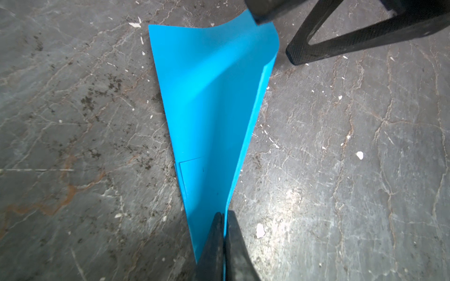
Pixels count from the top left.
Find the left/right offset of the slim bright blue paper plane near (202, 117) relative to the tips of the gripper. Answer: 1.5 centimetres to the left
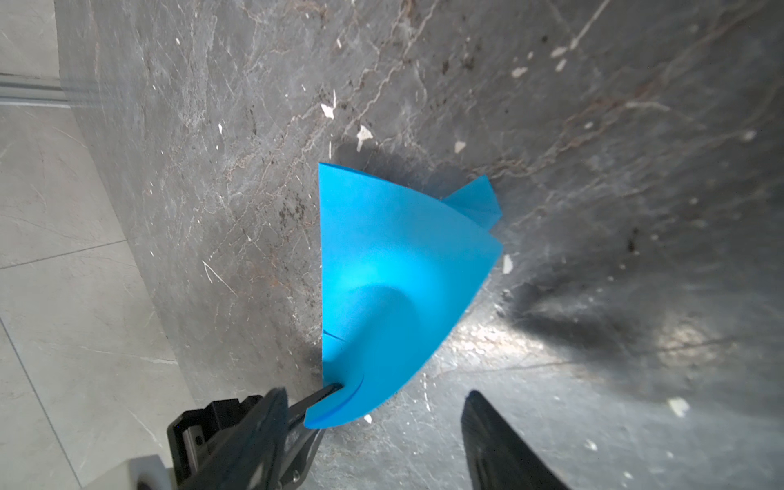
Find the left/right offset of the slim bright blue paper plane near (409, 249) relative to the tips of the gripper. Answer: 1.6 centimetres to the right
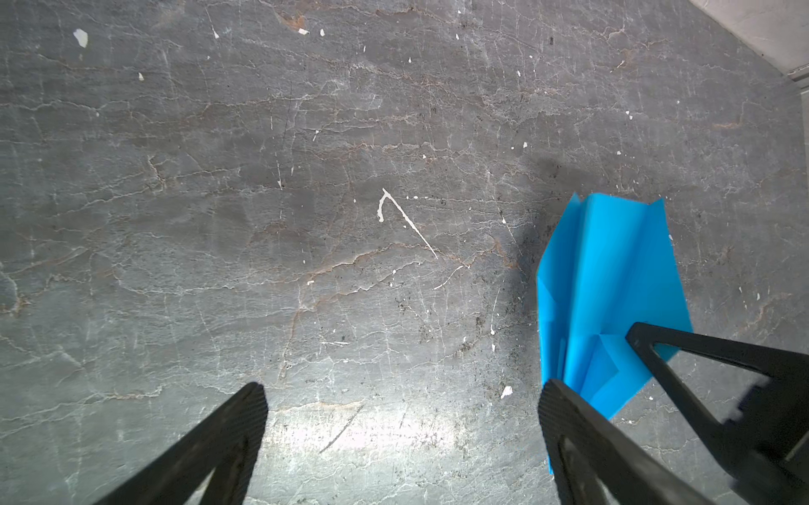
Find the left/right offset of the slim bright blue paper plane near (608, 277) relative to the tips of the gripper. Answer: 15.9 centimetres to the right
